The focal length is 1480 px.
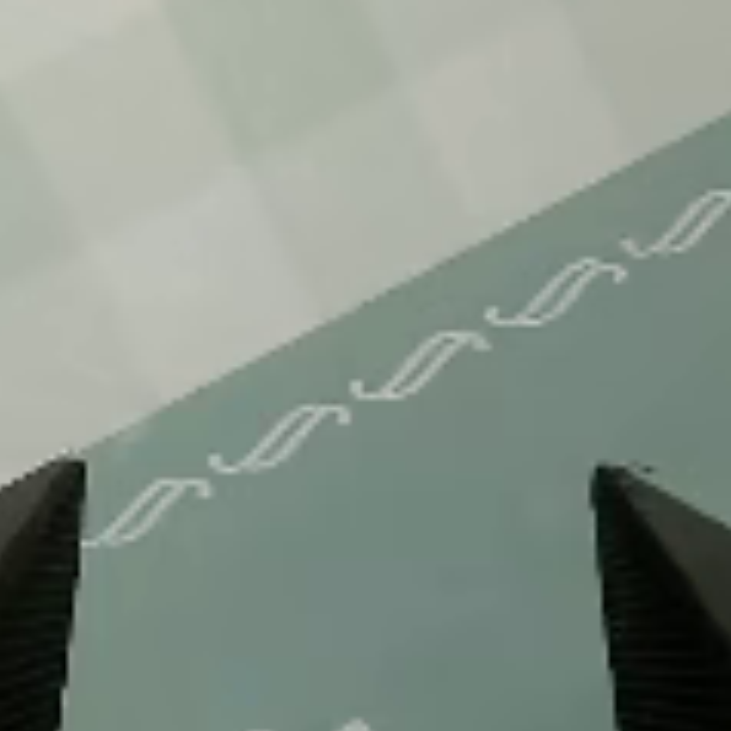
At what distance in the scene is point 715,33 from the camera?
1.071 feet

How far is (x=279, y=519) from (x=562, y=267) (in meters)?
0.084

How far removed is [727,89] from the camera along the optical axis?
329mm

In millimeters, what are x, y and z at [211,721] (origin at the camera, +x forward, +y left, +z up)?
(335, 34, -80)

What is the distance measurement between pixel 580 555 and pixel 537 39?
118 millimetres

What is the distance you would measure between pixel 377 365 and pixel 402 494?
3.0 cm

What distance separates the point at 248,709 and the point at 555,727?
72 millimetres

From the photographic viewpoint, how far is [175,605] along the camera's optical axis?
1.080 ft

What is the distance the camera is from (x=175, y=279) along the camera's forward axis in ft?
1.042

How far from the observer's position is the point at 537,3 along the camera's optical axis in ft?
1.047

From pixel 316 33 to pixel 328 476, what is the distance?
97 millimetres

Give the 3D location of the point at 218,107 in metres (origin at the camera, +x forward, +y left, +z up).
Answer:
(0.313, 0.031, 0.055)

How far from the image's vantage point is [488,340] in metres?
0.331

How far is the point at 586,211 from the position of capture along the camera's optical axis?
1.080 ft

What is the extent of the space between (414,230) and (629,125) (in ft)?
0.176

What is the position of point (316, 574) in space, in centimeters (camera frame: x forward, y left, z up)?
(33.3, 1.1, -4.7)

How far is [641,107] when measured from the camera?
32.7cm

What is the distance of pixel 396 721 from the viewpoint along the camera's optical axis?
341 millimetres
